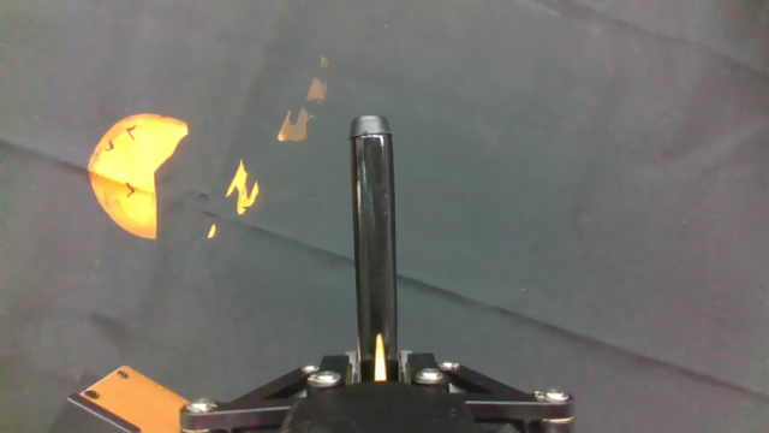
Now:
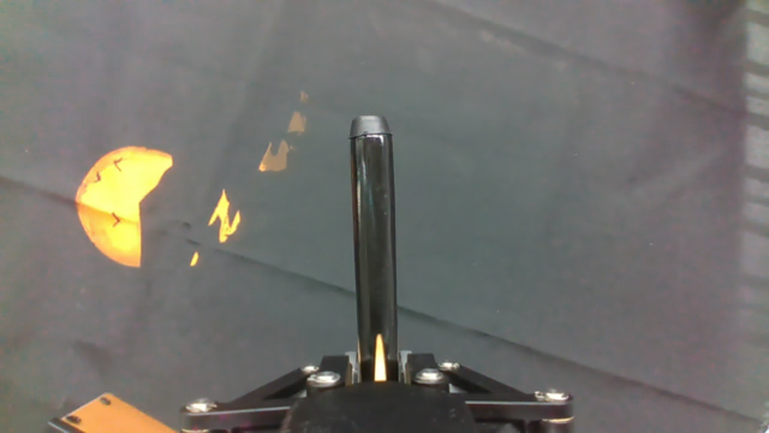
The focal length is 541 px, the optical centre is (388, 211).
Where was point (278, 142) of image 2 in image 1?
[297, 110]
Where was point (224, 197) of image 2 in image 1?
[241, 168]
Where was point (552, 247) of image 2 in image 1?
[580, 223]
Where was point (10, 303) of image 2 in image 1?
[23, 274]
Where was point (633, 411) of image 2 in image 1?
[658, 392]
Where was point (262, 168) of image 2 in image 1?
[281, 138]
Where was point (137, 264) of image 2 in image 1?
[153, 235]
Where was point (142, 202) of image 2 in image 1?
[157, 172]
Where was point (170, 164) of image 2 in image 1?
[185, 132]
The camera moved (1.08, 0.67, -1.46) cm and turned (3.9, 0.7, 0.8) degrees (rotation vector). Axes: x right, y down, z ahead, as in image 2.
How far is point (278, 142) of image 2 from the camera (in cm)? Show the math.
Same point in image 1: (297, 110)
Lens distortion: small
Corrected for the turn = (297, 110) rotated by (-3.9, -0.7, -0.8) degrees = (290, 149)
Shift in x = 290 - 278 = 12 px
Pixels from centre = 290 - 388 = -98 px
Depth = (focal length * move right - pixels from centre * move ahead) / shift = (541 * 1.08 - (-98) * (-1.46)) / 12 = (584.28 - 143.08) / 12 = 441.2 / 12 = 36.8 cm
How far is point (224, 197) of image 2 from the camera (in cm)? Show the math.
Same point in image 1: (241, 168)
Lens distortion: small
Corrected for the turn = (241, 168) rotated by (-3.9, -0.7, -0.8) degrees = (234, 207)
Shift in x = 234 - 224 = 10 px
Pixels from centre = 234 - 388 = -154 px
Depth = (focal length * move right - pixels from centre * move ahead) / shift = (541 * 1.08 - (-154) * (-1.46)) / 10 = (584.28 - 224.84) / 10 = 359.44 / 10 = 35.9 cm
